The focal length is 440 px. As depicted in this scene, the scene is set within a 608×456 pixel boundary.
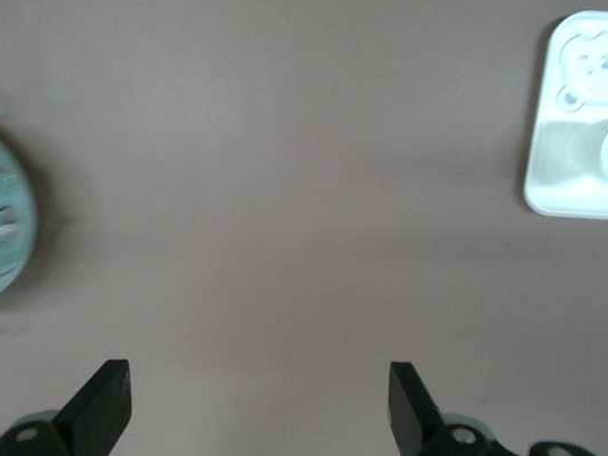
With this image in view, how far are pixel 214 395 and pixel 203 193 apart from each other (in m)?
0.28

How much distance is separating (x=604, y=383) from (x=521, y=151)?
0.33 metres

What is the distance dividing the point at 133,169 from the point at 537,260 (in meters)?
0.51

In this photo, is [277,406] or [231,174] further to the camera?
[277,406]

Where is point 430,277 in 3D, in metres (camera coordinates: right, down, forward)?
(0.156, 0.061, 0.553)

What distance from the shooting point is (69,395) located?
1.984 ft

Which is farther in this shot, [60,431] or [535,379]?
[535,379]

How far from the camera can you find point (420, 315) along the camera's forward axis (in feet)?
1.85

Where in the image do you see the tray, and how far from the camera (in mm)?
[583,157], 509 mm

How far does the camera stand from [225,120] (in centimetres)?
51.5

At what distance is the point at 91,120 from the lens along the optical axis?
51.8cm

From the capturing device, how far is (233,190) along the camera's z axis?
1.751 feet

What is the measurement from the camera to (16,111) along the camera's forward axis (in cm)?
51.8

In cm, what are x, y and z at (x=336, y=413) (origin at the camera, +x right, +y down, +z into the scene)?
(4.3, 25.0, 59.9)

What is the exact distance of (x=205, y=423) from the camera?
23.95 inches

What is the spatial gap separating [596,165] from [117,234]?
578 millimetres

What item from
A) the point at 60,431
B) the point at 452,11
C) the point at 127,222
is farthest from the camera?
the point at 127,222

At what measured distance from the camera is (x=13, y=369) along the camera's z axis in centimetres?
59.8
